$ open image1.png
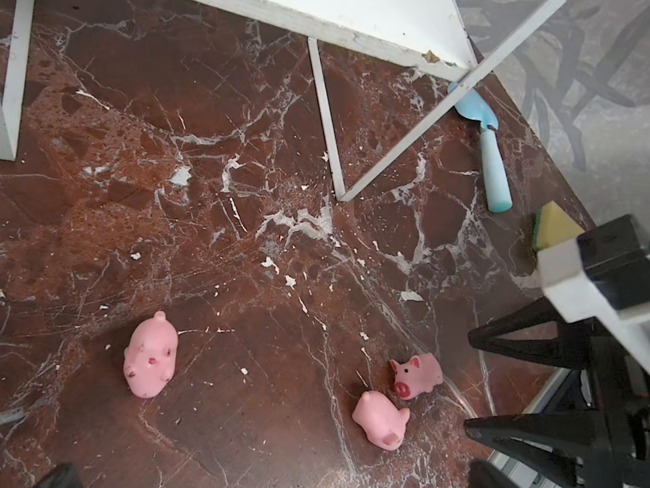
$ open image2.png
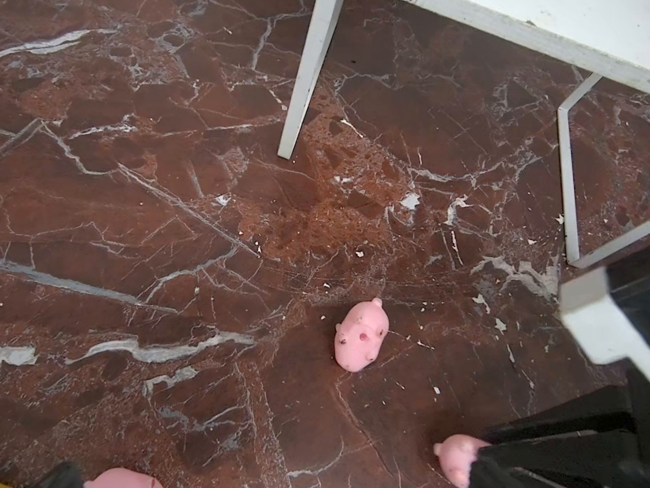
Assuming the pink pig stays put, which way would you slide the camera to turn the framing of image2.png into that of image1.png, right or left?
Right.

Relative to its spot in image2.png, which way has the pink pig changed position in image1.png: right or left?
Left.

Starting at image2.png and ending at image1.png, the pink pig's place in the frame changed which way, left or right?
Left.

